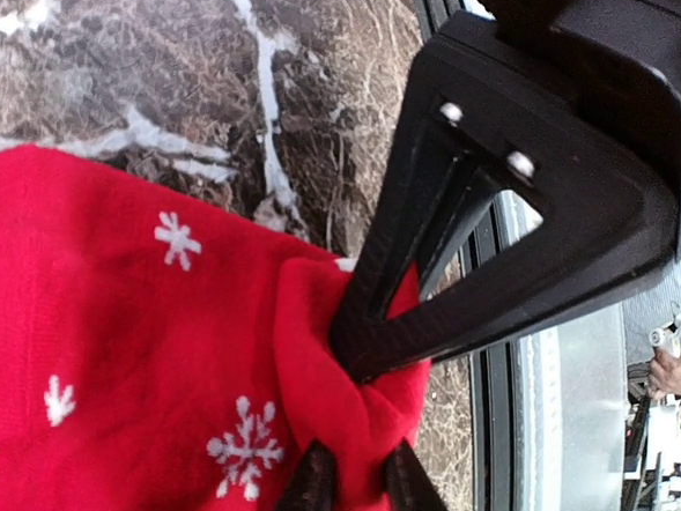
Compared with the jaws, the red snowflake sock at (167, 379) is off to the left.
